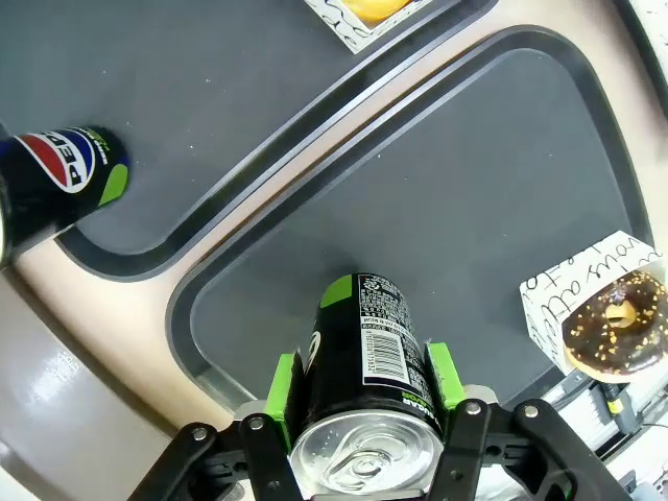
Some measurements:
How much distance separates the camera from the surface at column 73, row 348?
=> About 23.0 cm
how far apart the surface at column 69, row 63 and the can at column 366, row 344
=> About 23.4 cm
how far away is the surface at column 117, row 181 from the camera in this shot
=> About 18.1 cm
